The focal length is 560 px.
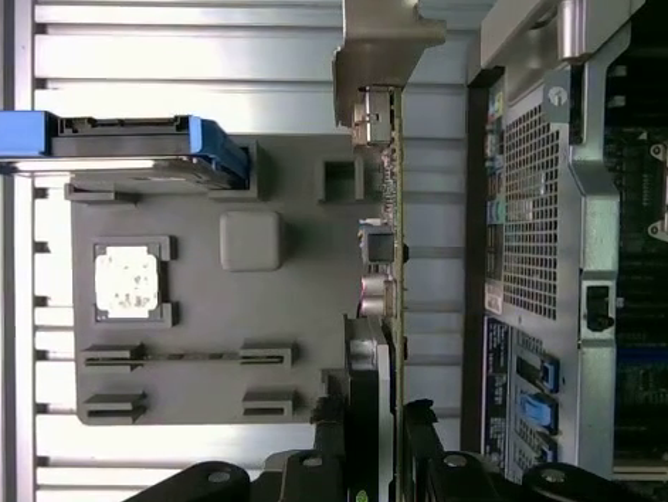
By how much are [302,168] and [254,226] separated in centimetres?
14.9

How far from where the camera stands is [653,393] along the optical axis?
39.2 centimetres

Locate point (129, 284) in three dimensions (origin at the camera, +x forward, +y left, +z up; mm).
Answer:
(390, 142, -23)

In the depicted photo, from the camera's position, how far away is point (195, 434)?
414 mm

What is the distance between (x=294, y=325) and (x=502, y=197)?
17.1cm

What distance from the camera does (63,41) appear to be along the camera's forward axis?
1.345 ft

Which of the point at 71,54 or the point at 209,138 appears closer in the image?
the point at 209,138

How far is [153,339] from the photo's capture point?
1.333 feet

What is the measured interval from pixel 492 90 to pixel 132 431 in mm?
357

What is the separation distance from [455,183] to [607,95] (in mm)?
118

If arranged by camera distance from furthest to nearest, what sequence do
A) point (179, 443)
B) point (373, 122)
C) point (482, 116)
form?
point (179, 443) → point (482, 116) → point (373, 122)

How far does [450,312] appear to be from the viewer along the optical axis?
40.9 centimetres

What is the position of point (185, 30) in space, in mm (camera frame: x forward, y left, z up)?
(408, 109, 161)

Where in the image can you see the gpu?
(390, 233)

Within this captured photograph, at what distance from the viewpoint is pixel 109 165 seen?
0.259 meters

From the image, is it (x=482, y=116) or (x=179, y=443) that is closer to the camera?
(x=482, y=116)

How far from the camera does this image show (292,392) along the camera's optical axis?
40.2cm

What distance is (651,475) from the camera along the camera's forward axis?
380mm
